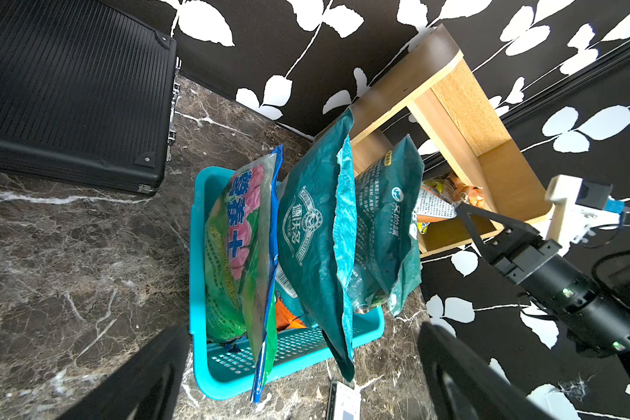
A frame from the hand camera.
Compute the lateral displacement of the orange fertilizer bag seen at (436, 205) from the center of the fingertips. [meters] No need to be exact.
Around 0.20m to the right.

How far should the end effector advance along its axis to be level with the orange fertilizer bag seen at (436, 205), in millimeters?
254mm.

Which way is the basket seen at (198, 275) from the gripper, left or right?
Left, no doubt.

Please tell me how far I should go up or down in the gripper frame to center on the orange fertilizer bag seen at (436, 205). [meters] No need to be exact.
You'd move 0.08m down.

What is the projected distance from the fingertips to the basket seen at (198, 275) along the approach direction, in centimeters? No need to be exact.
Estimated 14cm.

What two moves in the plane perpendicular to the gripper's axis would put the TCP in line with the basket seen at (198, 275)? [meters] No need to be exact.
Move the gripper 0.12m to the left and 0.10m down.

